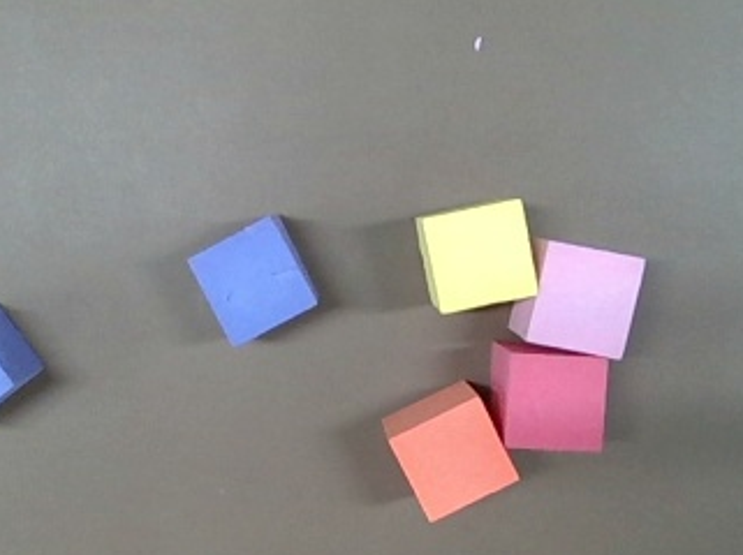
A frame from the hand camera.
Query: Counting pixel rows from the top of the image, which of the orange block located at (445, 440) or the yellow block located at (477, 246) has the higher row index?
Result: The orange block
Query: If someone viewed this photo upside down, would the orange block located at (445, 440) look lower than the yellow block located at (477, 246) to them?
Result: No
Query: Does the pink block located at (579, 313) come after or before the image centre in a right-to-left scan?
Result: Before
